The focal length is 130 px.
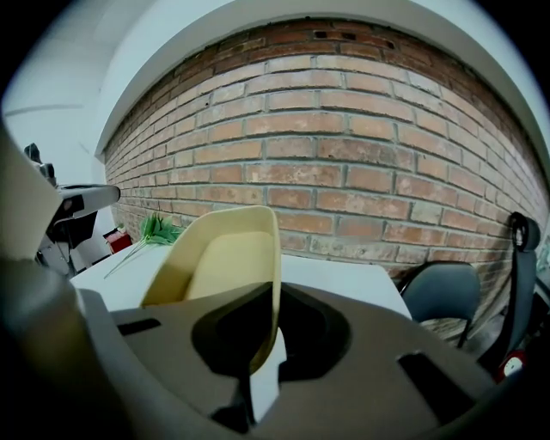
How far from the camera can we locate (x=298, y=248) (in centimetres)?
33.7

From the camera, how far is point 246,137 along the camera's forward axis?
11.39 inches

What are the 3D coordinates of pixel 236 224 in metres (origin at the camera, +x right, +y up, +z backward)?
(-0.054, -0.008, -0.177)

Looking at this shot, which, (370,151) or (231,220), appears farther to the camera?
(370,151)

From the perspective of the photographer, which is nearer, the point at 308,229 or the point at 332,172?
the point at 332,172

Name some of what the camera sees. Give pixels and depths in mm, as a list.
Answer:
- container [223,253]: 159 mm

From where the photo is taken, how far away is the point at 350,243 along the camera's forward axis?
11.52 inches

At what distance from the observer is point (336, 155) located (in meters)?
0.247

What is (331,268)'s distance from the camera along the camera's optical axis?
0.961ft

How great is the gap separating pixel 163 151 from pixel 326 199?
23.97 inches

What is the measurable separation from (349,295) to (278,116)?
1.367ft

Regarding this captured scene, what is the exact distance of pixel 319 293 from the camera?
8.3 cm

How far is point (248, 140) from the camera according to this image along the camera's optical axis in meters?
0.290

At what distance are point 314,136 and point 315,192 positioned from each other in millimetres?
126

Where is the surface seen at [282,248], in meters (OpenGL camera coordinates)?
(0.020, -0.083, -0.352)

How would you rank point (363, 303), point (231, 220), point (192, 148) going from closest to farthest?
point (363, 303) < point (231, 220) < point (192, 148)

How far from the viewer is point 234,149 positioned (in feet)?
1.004

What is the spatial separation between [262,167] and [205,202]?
220 mm
